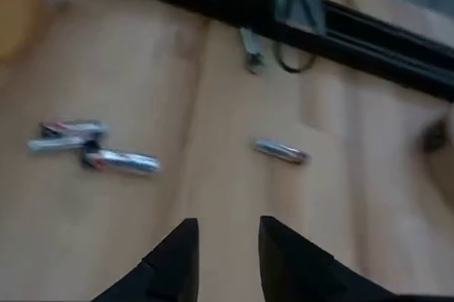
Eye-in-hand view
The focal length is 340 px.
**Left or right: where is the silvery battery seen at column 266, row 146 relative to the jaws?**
right

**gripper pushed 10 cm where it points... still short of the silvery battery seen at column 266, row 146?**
Yep.

